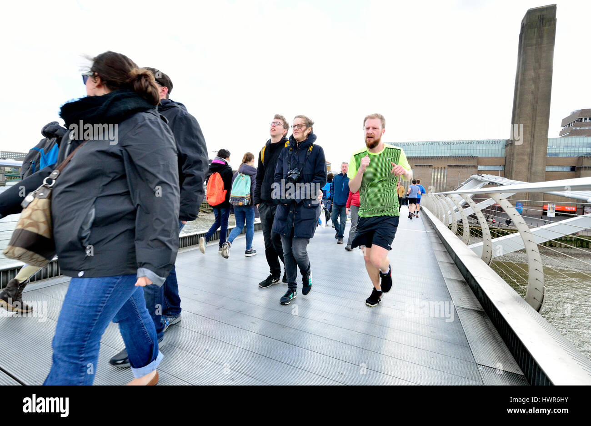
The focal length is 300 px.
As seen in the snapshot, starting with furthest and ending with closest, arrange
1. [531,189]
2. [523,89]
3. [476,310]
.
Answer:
1. [523,89]
2. [476,310]
3. [531,189]

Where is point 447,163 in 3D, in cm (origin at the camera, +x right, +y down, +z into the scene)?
(4021, -1304, 7900)

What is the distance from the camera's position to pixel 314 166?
3254 millimetres

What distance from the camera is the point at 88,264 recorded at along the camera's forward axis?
4.09 ft

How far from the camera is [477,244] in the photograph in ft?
16.9

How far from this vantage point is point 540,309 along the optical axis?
2625 millimetres

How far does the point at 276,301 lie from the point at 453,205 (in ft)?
20.6

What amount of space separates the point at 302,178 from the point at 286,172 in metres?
0.20

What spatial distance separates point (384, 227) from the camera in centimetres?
294

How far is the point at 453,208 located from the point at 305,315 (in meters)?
6.31

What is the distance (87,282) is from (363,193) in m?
2.49

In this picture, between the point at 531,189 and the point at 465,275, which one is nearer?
the point at 531,189

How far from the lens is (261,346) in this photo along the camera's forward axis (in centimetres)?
228

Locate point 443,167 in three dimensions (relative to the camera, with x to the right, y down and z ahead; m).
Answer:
(39.25, -12.08, 79.00)

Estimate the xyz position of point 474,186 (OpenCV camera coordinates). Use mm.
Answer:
(12424, -1815, 20750)

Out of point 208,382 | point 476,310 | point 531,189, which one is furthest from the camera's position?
point 476,310

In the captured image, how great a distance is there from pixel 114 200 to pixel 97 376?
4.36 ft

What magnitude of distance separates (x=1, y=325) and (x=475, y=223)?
6424 mm

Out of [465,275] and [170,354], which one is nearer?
[170,354]

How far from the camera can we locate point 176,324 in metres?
2.61

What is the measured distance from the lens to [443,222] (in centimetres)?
990

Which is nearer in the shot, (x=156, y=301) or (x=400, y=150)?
(x=156, y=301)

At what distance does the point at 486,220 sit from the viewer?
14.3 ft
